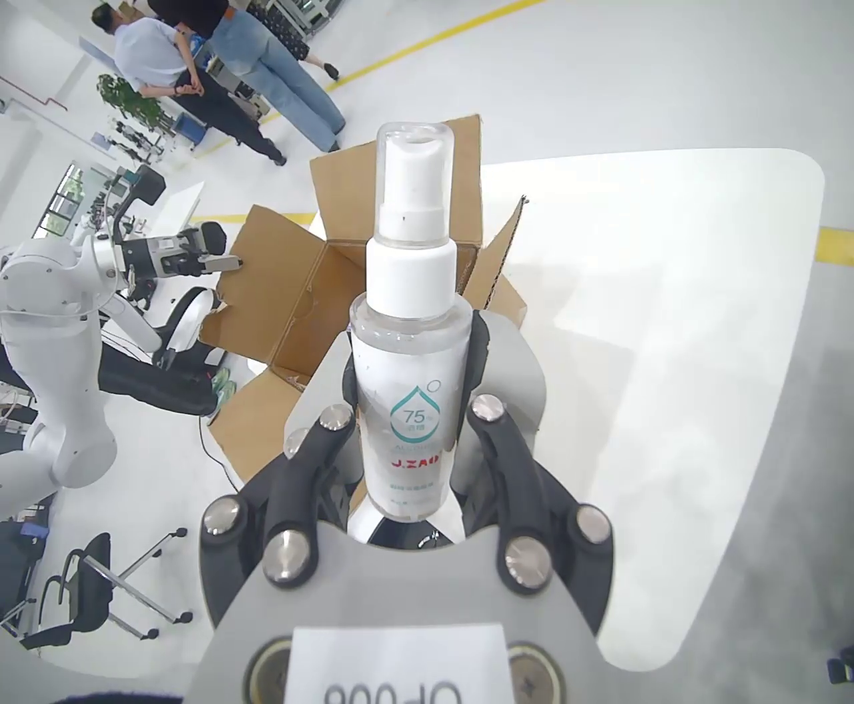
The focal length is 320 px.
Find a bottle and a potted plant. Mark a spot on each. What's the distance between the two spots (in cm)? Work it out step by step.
Bottle: at (410, 326), depth ≈ 9.8 cm
Potted plant: at (114, 89), depth ≈ 457.4 cm
Gap in the image plane ≈ 627.0 cm
Depth gap = 457.4 - 9.8 = 447.6 cm
Straight-line distance = √(gap in the image plane² + depth gap²) = √(627.0² + 447.6²) = 770.4 cm
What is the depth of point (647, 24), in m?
1.218
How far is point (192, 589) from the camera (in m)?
1.608
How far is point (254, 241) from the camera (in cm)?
47.8
